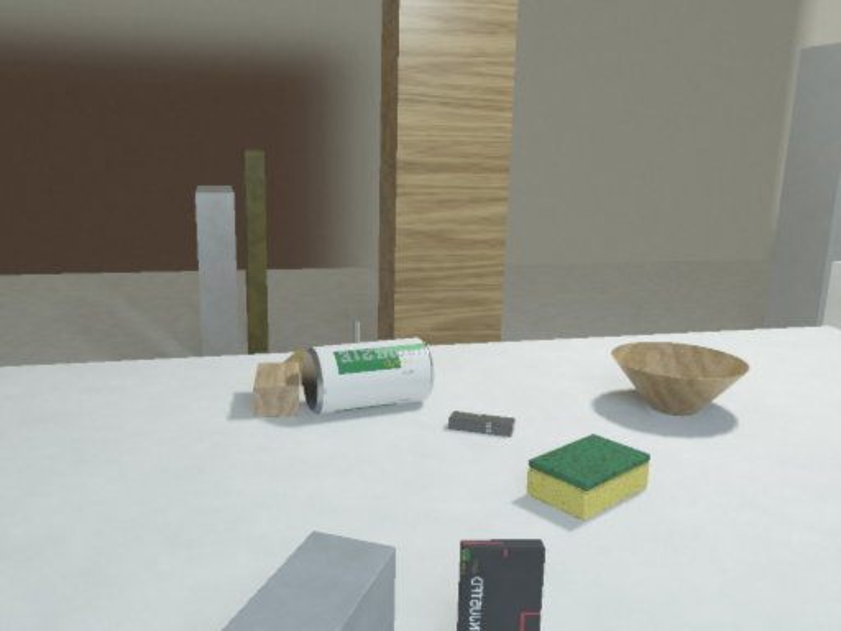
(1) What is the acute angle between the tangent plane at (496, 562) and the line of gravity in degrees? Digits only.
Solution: 0
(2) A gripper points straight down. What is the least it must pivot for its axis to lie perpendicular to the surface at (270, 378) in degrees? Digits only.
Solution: 1
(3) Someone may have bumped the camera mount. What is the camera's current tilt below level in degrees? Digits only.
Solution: 13
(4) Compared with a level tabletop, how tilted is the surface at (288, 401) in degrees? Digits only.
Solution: 90
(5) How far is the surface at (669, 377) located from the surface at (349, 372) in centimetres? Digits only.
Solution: 30.6
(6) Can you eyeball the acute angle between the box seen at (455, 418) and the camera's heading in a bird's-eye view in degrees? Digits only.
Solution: 75
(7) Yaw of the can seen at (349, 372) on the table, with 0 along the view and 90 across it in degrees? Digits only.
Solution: 66
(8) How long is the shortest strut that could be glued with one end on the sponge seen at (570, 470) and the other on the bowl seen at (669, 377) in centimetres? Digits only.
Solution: 12.6
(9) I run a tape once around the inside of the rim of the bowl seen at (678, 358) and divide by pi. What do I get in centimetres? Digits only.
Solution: 13.4
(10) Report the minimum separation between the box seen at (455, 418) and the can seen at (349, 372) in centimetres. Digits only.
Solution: 4.2
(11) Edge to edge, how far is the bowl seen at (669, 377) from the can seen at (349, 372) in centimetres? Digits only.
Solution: 18.5
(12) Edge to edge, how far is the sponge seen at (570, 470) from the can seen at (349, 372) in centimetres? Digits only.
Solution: 18.3
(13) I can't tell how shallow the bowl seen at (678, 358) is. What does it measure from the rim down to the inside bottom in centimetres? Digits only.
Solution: 5.1
